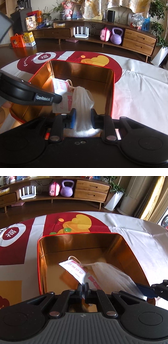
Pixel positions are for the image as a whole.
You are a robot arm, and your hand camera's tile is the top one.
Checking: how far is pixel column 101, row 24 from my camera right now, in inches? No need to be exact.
About 57 inches

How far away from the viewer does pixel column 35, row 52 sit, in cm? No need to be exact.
About 150 centimeters

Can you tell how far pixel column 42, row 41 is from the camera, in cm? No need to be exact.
About 182 centimeters

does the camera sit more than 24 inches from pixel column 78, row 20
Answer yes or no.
Yes

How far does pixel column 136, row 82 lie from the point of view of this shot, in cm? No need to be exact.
About 28 centimeters

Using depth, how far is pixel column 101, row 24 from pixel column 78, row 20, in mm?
About 427 millimeters

